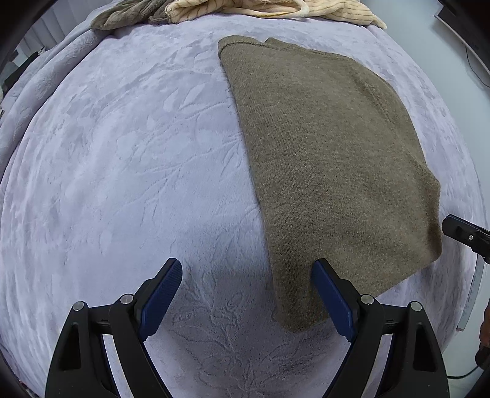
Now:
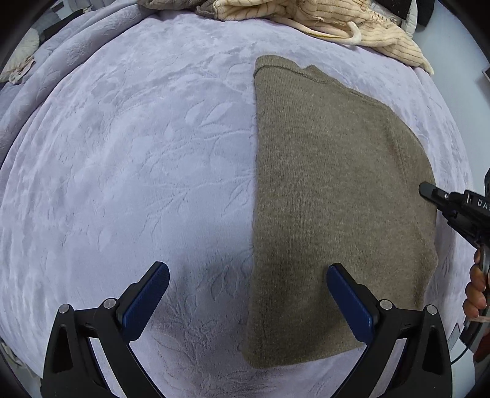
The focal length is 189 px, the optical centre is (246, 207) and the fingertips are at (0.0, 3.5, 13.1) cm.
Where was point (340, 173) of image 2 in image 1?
[321, 111]
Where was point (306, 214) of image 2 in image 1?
[300, 148]
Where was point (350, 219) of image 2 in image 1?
[343, 148]
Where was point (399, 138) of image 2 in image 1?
[368, 80]
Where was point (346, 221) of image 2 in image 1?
[340, 150]
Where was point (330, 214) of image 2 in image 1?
[323, 145]
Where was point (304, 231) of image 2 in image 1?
[303, 163]
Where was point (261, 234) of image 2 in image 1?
[262, 181]
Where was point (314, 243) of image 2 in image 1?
[316, 172]
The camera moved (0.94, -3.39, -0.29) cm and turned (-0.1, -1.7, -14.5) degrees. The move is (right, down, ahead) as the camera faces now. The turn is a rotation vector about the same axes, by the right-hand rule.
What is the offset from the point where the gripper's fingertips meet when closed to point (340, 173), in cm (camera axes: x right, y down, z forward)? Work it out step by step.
In image 1: (321, 111)
Lens distortion: too large to triangulate
Depth by eye: about 15.2 cm
Right of the camera: about 8.4 cm
Down from the camera: about -3.1 cm
From the fingertips = (right, down, depth) - fingertips = (8.4, -3.1, 15.2) - (0.0, 3.5, 13.1) = (8.4, -6.6, 2.1) cm
Would the fingertips close on that exact spot? no
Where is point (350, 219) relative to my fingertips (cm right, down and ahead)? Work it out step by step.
In image 1: (343, 148)
Lens distortion: too large to triangulate
Depth by eye: about 14.5 cm
Right of the camera: about 8.9 cm
Down from the camera: about 1.0 cm
From the fingertips = (right, down, depth) - fingertips = (8.9, 1.0, 14.5) - (0.0, 3.5, 13.1) = (8.9, -2.5, 1.4) cm
Would the fingertips close on that exact spot? no
